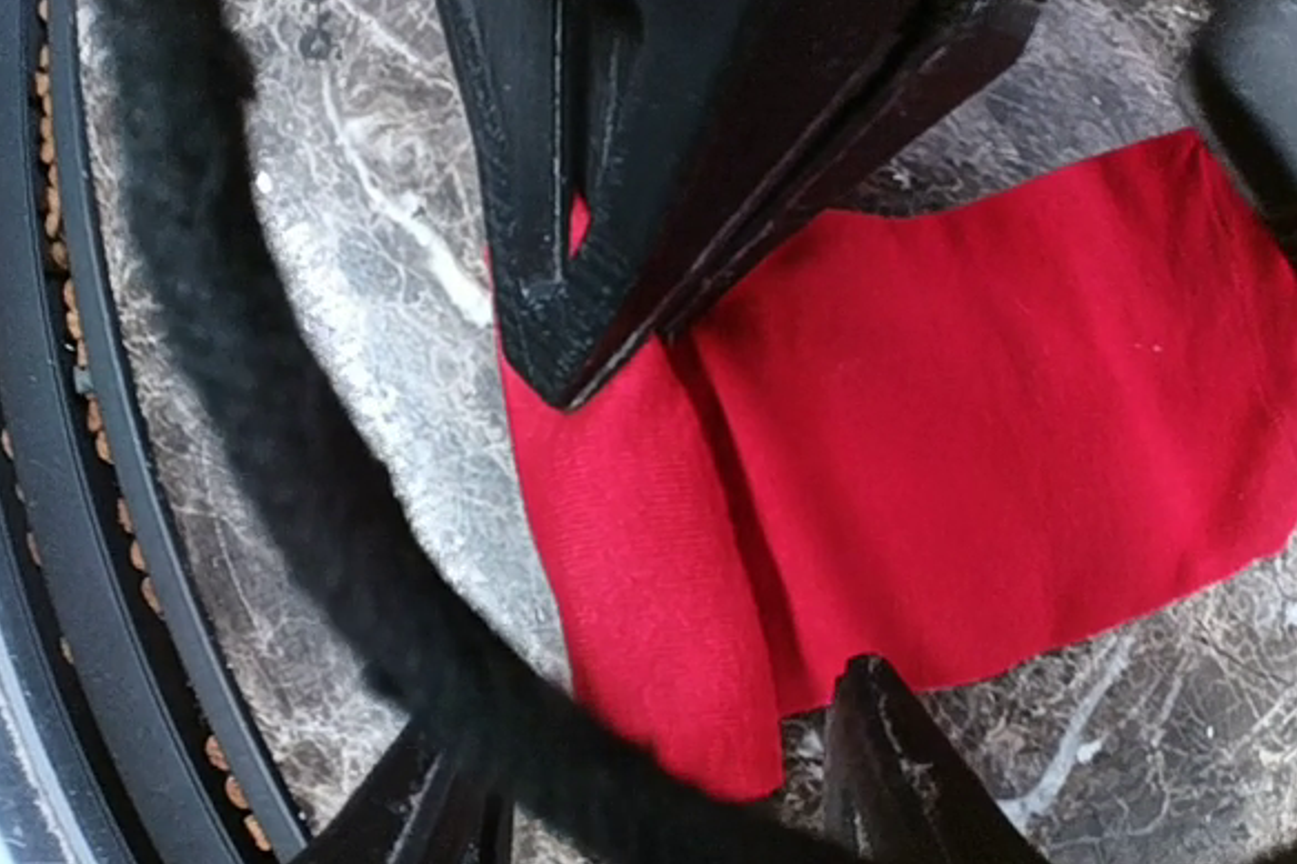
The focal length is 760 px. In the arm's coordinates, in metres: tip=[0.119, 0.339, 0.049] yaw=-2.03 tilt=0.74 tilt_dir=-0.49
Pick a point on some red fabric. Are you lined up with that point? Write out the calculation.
Red fabric: at (978, 434)
Where the gripper would land, going straight down: (667, 662)
Error right in the picture ~ 0.051 m
Error up in the picture ~ 0.034 m
Picture right, in the arm's axes = (cos(yaw), sin(yaw)) = (cos(-2.03), sin(-2.03)) = (-0.443, -0.896)
Picture up, in the arm's axes = (-sin(yaw), cos(yaw)) = (0.896, -0.443)
Move = error right * picture right + error up * picture up = 0.051 * (-0.443, -0.896) + 0.034 * (0.896, -0.443) = (0.008, -0.061) m
New position = tip + move = (0.119, 0.339) + (0.008, -0.061) = (0.127, 0.278) m
Distance to move = sqrt(0.008**2 + (-0.061)**2) = 0.062 m
Lined up (within 0.02 m)? 0.062 >= 0.02, so no
